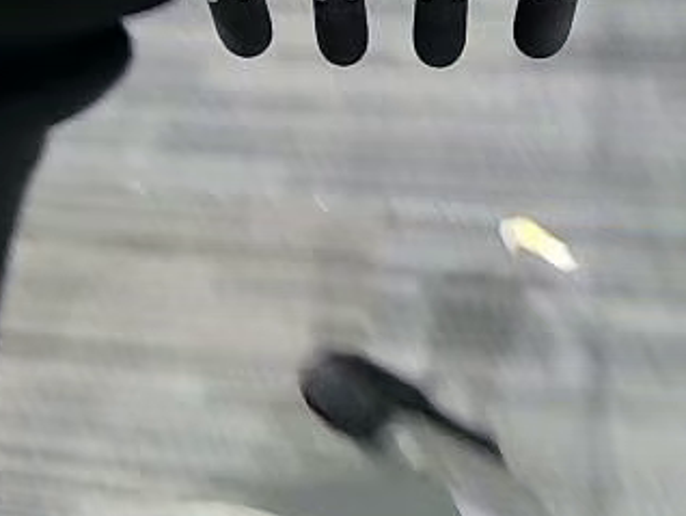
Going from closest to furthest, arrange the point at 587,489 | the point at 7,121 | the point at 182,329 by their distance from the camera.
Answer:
1. the point at 7,121
2. the point at 587,489
3. the point at 182,329

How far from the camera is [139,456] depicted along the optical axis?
0.66 m

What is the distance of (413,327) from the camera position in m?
0.63

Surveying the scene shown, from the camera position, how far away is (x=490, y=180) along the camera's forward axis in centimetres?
62.3

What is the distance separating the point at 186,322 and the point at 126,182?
155 mm

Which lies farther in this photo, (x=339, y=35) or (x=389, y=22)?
(x=389, y=22)

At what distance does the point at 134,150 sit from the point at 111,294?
5.72 inches

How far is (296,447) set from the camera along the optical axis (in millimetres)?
638

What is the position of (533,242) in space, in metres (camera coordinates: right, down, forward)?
(0.175, -0.014, 0.612)

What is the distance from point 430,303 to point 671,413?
0.737 ft

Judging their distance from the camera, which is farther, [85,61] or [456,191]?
[456,191]

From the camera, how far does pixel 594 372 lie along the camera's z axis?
23.36 inches

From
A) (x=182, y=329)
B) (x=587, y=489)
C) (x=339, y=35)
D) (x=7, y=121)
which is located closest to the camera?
(x=7, y=121)

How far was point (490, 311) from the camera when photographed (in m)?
0.61

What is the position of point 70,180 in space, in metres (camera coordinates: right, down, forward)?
(-0.276, -0.080, 0.702)

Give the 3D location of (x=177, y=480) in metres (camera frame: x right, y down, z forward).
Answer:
(-0.150, 0.201, 0.656)

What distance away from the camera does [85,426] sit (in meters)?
0.68

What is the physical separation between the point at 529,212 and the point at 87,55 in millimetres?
585

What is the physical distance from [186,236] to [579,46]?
0.42 m

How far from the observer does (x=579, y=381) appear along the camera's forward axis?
1.953 feet

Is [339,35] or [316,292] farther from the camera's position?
[316,292]

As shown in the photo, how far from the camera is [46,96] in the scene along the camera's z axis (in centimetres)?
6.4

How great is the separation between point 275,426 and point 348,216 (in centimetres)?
20.3
